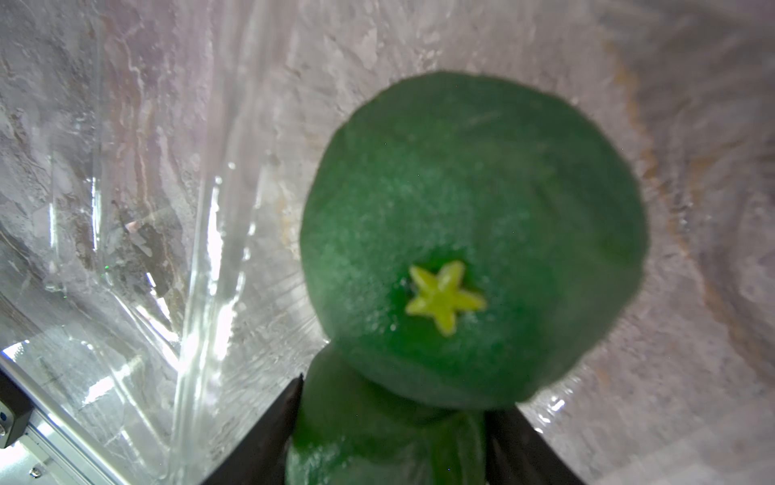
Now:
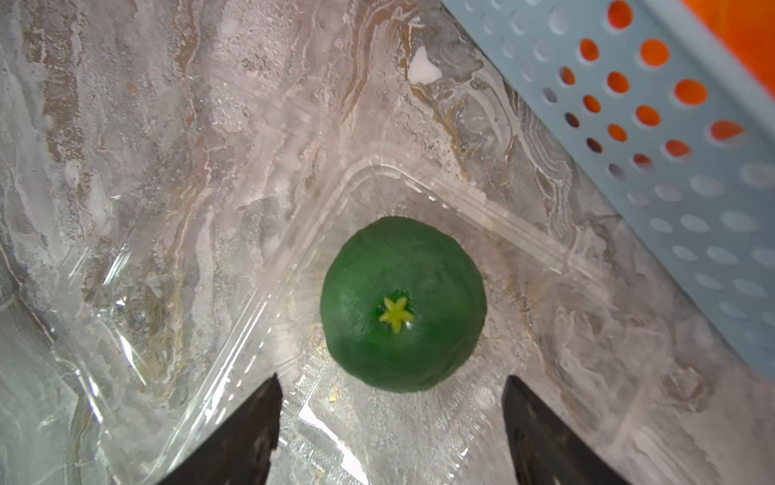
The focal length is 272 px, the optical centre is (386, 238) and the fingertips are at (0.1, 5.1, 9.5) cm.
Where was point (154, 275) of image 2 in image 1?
[135, 231]
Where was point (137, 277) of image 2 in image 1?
[121, 237]
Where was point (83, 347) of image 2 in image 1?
[107, 314]
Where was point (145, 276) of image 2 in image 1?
[127, 234]
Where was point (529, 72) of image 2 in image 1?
out of view
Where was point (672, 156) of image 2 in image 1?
out of view
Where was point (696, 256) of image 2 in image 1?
out of view
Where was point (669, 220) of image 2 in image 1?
out of view
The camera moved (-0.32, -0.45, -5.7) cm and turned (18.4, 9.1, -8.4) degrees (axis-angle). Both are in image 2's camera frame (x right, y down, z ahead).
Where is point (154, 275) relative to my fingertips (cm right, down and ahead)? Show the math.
In image 1: (135, 231)
Lens distortion: small
Corrected for the turn = (135, 231) rotated by (-18.4, -9.1, 8.4) degrees = (30, 278)
Shift in x = 30 − 154 = -124 px
Pixels from centre = 30 − 386 = -356 px
Depth = (focal length × move right − pixels from centre × move ahead) ÷ shift = (272 × (-0.32) − (-356) × (-5.7)) ÷ (-124) = (-87.04 − 2029.2) ÷ (-124) = -2116.24 ÷ (-124) = 17.1 cm
Right of the camera = (x − centre x) × depth ÷ focal length = (154 − 386) × 17.1 ÷ 272 = -14.6 cm
Down from the camera = (y − centre y) × depth ÷ focal length = (275 − 238) × 17.1 ÷ 272 = 2.3 cm
Offset = (right, down, depth) − fingertips = (-14.6, 2.3, 17.1) − (0.1, 5.1, 9.5) = (-14.7, -2.8, 7.6) cm
Would closing now pinch that exact spot? no
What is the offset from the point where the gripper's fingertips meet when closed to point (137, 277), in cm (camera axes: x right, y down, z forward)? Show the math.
In image 1: (121, 237)
Lens distortion: small
Corrected for the turn = (121, 237) rotated by (-18.4, -9.1, 8.4) degrees = (7, 283)
Shift in x = 7 − 137 = -130 px
Pixels from centre = 7 − 386 = -379 px
Depth = (focal length × move right − pixels from centre × move ahead) ÷ shift = (272 × (-0.32) − (-379) × (-5.7)) ÷ (-130) = (-87.04 − 2160.3) ÷ (-130) = -2247.34 ÷ (-130) = 17.3 cm
Right of the camera ≈ -15.9 cm
Down from the camera ≈ 2.3 cm
Offset = (right, down, depth) − fingertips = (-15.9, 2.3, 17.3) − (0.1, 5.1, 9.5) = (-16.0, -2.8, 7.8) cm
Would closing now pinch that exact spot? no
